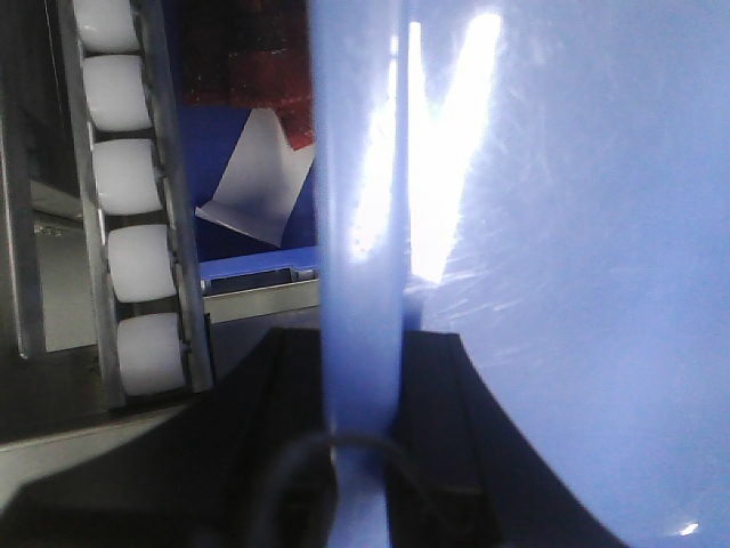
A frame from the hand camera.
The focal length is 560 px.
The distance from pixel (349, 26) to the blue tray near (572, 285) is 10.0 cm.
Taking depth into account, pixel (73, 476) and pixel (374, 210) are 4.9 cm apart.
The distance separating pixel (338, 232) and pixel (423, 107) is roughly 4.9 cm.
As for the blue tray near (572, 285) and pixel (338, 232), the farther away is the blue tray near (572, 285).
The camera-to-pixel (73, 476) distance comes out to 6.3 cm.
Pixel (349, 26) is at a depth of 7.3 cm.
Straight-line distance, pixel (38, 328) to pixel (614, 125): 25.4 cm.
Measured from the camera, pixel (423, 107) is 11.9 cm away.
